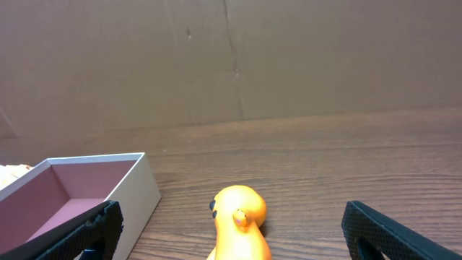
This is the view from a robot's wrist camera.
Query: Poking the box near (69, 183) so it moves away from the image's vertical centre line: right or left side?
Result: right
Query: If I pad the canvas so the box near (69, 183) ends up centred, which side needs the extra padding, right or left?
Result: left
